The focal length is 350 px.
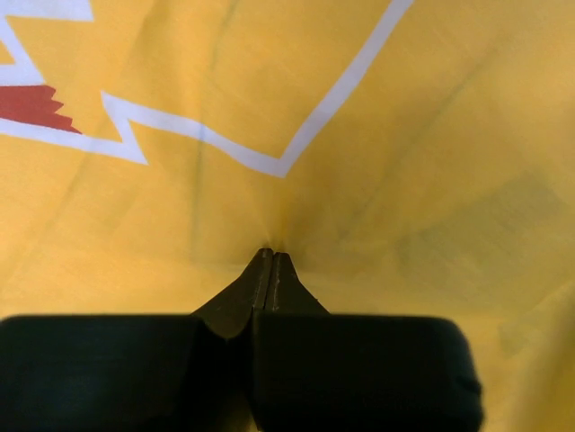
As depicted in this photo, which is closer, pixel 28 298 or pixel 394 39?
pixel 394 39

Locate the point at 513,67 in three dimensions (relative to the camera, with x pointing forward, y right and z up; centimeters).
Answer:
(11.0, 7.1, 4.8)

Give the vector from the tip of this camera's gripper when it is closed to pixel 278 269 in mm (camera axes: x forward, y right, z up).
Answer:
(-32, 3, 0)

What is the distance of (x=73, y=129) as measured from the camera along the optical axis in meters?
0.126

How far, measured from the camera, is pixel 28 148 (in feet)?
0.422

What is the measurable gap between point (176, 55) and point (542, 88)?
119 millimetres

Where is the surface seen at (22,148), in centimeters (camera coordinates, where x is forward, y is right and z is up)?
(12.9, -9.8, 2.6)

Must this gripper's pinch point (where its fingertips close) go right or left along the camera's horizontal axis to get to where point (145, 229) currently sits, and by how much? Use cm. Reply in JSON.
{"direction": "left", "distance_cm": 5.1}

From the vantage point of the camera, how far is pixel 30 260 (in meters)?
0.147

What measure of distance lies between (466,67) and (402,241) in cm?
6.4

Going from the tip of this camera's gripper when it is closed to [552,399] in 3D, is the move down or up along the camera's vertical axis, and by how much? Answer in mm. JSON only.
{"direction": "down", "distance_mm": 61}

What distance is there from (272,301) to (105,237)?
0.293ft

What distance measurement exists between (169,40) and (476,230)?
128mm

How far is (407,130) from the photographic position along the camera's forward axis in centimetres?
12.1

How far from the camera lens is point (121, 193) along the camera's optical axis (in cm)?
13.7

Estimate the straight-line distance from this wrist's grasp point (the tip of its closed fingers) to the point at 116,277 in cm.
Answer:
6.8

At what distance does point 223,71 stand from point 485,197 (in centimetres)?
10.3

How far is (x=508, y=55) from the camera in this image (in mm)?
109

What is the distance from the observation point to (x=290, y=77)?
11.6 centimetres

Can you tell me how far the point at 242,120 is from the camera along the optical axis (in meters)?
0.123

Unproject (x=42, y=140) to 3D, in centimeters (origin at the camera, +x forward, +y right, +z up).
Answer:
(12.8, -9.0, 2.9)

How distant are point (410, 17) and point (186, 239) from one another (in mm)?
112

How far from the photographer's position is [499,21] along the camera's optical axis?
4.14 inches
